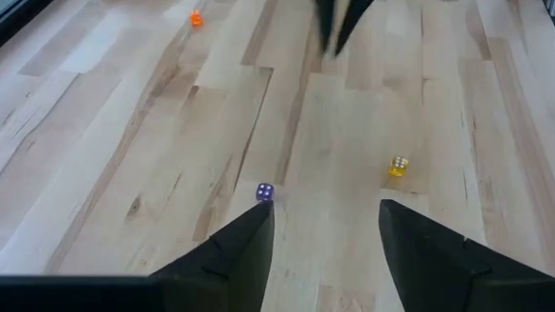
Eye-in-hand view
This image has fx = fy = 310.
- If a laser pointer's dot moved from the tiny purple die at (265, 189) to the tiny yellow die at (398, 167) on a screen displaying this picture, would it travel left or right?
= right
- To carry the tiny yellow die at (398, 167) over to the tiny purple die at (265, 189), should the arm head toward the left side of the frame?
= yes
